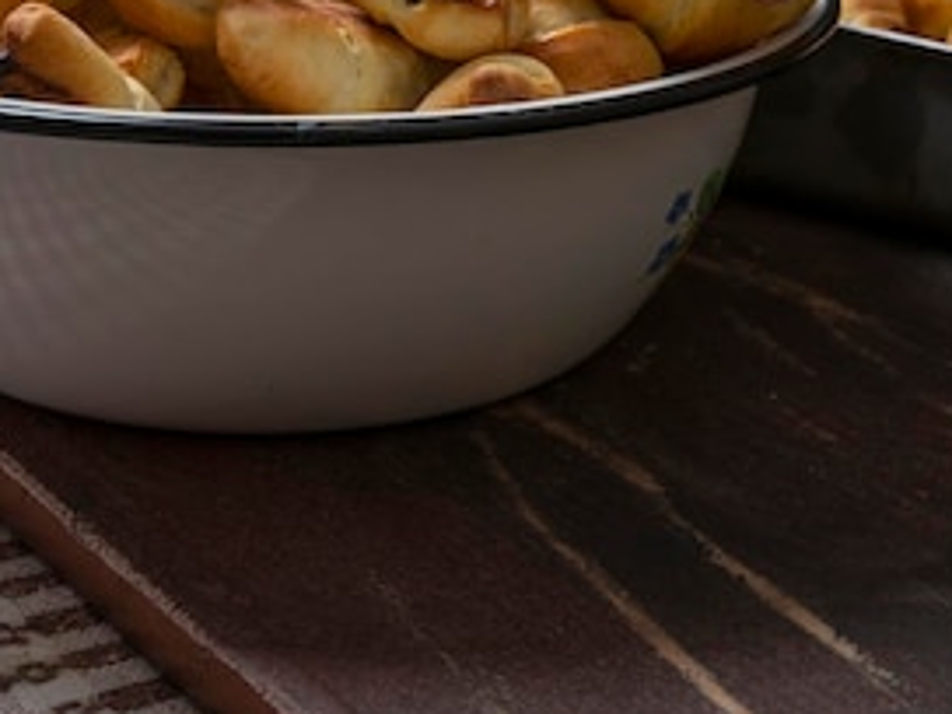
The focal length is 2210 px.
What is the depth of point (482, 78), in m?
0.643
